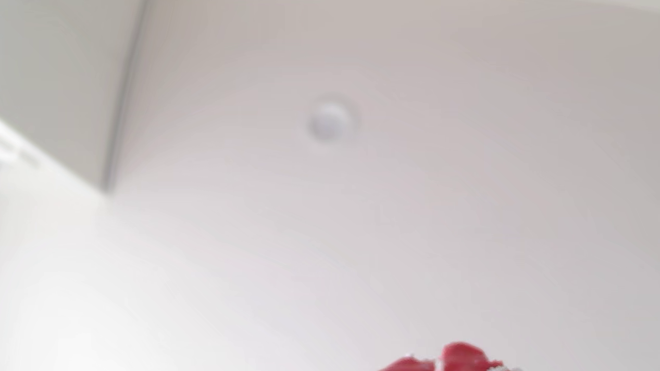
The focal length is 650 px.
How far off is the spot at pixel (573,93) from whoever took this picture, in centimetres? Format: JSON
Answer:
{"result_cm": 84.9}
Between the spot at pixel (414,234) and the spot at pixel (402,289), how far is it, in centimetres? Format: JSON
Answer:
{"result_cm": 7.2}
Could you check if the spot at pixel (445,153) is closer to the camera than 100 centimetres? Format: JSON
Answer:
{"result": true}
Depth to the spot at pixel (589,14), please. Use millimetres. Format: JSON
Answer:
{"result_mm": 875}
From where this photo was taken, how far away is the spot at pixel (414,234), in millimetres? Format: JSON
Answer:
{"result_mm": 824}
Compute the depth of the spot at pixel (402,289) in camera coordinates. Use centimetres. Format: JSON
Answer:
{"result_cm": 81.1}
